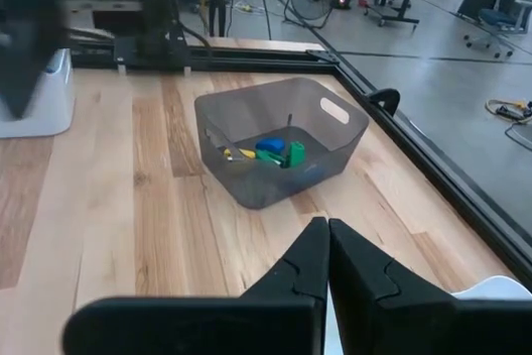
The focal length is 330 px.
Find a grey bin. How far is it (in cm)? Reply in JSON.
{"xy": [274, 109], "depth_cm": 49.0}
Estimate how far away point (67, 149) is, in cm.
39.6
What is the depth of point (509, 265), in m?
0.389
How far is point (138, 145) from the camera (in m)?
0.426
